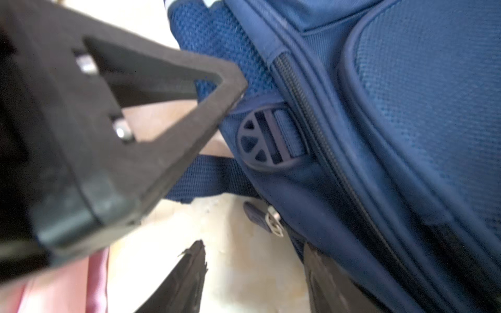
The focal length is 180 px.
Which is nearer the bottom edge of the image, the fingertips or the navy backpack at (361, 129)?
The fingertips are nearer the bottom of the image than the navy backpack at (361, 129).
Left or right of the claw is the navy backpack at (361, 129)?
Right, as far as I can tell.
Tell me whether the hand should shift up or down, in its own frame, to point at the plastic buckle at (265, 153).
The gripper should go up.
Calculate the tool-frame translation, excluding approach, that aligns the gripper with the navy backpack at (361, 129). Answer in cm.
It's 5.0 centimetres to the right and 6.1 centimetres up in the gripper's frame.
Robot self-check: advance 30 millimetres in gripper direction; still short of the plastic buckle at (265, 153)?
No.
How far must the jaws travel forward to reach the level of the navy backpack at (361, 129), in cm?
Something like 1.5 centimetres.
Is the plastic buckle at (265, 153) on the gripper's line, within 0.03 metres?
No.
